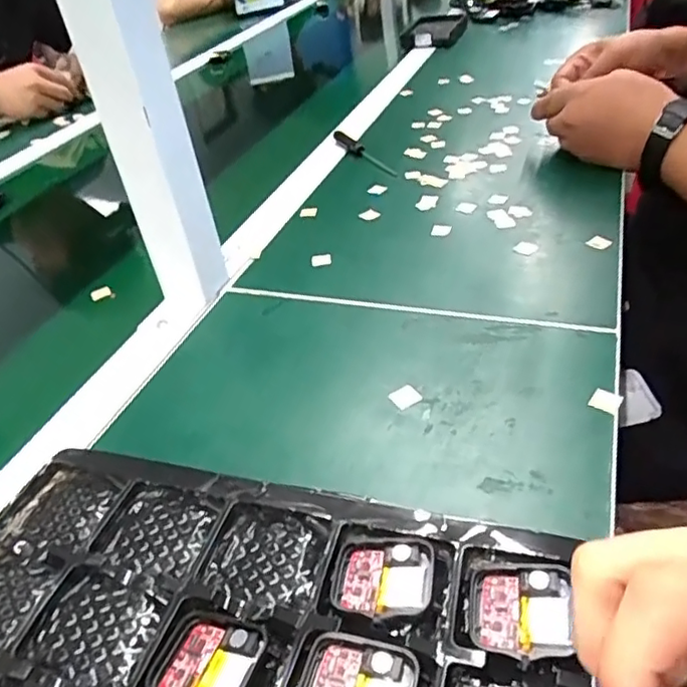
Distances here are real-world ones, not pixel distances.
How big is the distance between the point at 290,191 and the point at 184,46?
1.039m

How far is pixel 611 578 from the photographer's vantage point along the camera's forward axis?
196mm

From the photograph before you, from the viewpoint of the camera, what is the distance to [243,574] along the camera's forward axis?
281 mm

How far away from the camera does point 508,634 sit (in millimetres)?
241

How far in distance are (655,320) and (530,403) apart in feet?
1.065

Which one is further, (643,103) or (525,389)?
(643,103)

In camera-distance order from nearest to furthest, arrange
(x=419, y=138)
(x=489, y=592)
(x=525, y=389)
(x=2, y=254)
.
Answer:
(x=489, y=592), (x=525, y=389), (x=419, y=138), (x=2, y=254)

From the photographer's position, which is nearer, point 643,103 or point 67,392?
point 643,103

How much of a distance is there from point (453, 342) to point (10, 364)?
3.566 ft

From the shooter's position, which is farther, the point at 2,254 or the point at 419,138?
the point at 2,254

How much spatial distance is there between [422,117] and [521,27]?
1.794ft

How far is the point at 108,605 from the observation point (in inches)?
10.73

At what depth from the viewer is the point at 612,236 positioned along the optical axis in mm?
502

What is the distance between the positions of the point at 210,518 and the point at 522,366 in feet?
0.703

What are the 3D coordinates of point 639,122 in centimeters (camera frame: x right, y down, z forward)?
(26.4, -19.7, 55.3)

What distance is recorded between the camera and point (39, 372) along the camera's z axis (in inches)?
48.85

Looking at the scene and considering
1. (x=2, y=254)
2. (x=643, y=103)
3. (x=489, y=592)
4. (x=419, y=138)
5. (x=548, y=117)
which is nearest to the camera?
(x=489, y=592)

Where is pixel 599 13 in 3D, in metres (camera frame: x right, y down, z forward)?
(0.493, -0.636, 1.195)

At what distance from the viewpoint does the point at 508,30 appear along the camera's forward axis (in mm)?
1174

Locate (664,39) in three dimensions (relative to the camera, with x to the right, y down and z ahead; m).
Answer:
(0.354, -0.335, 0.685)

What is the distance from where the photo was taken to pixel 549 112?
63.2cm

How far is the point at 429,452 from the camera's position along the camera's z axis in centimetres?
34.9

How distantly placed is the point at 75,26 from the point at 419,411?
313 millimetres
